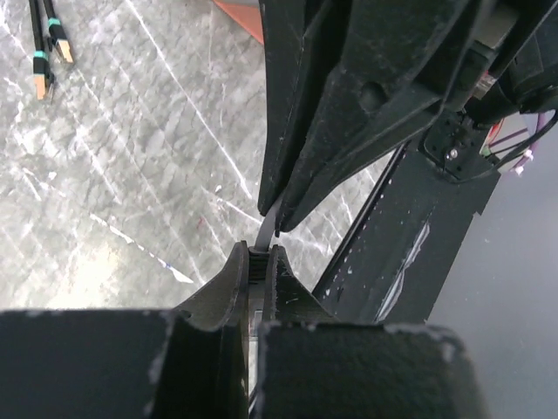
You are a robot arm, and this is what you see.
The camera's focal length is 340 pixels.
the surface at x=288, y=287 camera depth (cm)	10
the surface at x=391, y=153 camera distance (cm)	39
the surface at x=38, y=263 camera range (cm)	28
